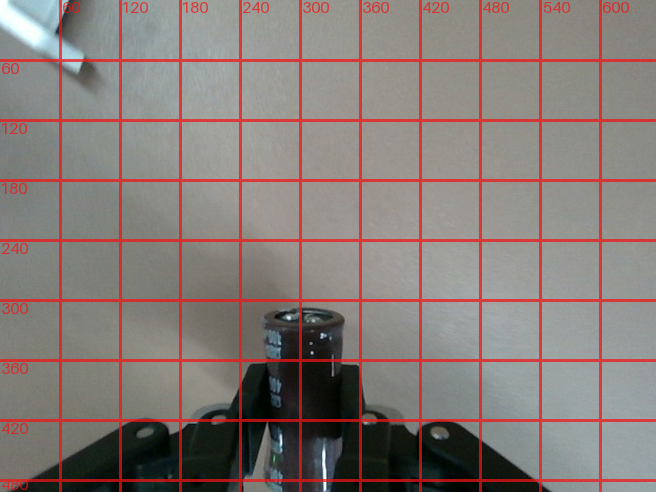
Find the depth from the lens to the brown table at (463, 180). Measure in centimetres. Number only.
19.7
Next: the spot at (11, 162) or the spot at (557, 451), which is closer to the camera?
spot at (11, 162)
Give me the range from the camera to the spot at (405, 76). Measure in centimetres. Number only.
18.8
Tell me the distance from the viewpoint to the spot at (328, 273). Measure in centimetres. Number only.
19.4
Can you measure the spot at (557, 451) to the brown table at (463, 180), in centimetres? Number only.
15.8
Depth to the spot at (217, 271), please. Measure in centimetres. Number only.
18.9
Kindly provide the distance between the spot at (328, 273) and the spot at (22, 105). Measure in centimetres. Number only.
15.1
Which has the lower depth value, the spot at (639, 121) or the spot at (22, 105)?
spot at (22, 105)
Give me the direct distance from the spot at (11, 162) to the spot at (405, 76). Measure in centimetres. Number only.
17.9
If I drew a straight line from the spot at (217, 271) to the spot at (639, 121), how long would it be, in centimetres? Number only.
22.1
